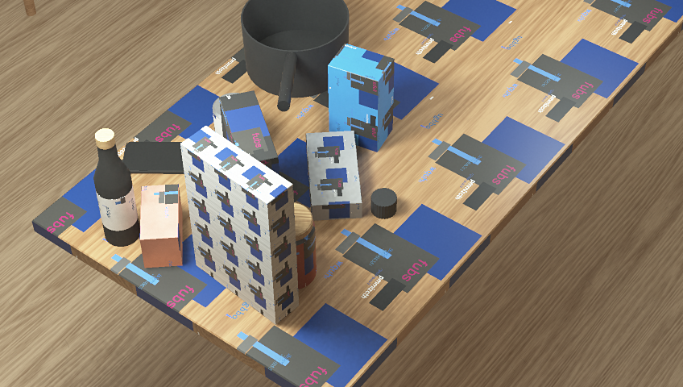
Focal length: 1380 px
Query: does the camera sit more than 20 feet from the box at (362,95)
Write 1 for yes and 0 for no.
Result: 0
Query: Relative to the camera, is the cap at (383,203) farther off than the surface at (680,289)? Write 1 for yes and 0 for no.
Result: 0
Query: How far is the surface at (188,372) from me, looking through this camera? Answer in feet. Reply in plain English.
Result: It's about 9.9 feet away.
Query: Let me know the depth of the surface at (250,35). Answer in feet. Reply in plain English.
Result: 8.6 feet from the camera.
Query: How far is the surface at (301,35) from me, looking through this camera? Answer in feet. Reply in plain English.
Result: 8.8 feet, roughly.
Query: What is the distance between the camera and the surface at (211,322)? Answer in feet. Reply in plain English.
Result: It's about 7.2 feet away.
